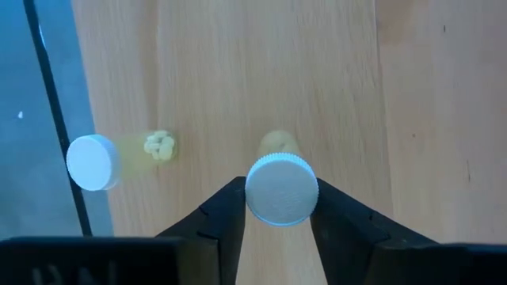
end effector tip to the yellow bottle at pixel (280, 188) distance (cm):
2.0
